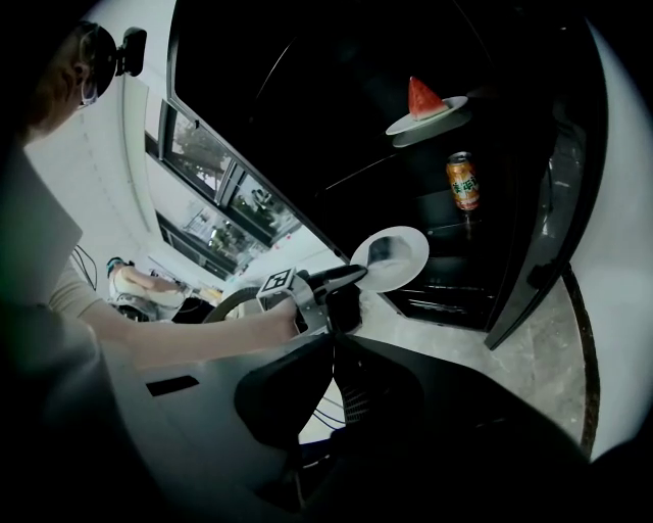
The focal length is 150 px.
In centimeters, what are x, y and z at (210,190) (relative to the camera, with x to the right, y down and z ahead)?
(-112.2, -63.4, 111.0)

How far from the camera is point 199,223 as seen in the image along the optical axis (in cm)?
157.5

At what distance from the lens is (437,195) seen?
37.3 cm

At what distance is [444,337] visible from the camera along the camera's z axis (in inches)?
20.14

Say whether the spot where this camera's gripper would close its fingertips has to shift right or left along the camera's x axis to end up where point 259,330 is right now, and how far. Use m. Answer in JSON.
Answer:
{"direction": "left", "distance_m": 0.097}

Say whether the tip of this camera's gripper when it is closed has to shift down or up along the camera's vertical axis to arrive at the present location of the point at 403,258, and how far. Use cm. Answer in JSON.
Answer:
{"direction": "up", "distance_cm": 5.6}

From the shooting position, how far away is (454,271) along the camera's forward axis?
0.484m

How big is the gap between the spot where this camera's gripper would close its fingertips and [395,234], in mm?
224

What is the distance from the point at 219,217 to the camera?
1.415 metres

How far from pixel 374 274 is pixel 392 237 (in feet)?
0.238

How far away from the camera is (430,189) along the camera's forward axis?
1.205 feet

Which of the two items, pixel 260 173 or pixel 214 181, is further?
pixel 214 181

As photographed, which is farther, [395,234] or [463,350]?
[463,350]

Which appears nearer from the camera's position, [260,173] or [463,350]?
[260,173]

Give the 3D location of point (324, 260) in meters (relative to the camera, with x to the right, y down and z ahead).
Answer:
(-0.067, 0.004, 1.080)

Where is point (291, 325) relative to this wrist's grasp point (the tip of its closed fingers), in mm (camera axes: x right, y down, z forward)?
(-55, 40, 100)

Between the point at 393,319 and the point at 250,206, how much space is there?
1.422 metres

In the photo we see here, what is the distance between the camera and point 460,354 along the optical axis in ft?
1.431

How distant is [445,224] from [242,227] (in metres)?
1.558

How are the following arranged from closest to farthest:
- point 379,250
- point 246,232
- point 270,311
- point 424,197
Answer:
point 270,311, point 379,250, point 424,197, point 246,232

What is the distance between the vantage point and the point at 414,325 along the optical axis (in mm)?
621

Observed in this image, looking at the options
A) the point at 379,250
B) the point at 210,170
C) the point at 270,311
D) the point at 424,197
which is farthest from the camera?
the point at 210,170

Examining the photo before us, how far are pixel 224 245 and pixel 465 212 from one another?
2.488 metres

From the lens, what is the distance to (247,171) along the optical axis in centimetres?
23.6

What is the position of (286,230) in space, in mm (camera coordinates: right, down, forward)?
(-434, -271, 1341)

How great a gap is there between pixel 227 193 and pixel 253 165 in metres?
1.190

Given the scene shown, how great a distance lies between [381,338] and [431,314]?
269 millimetres
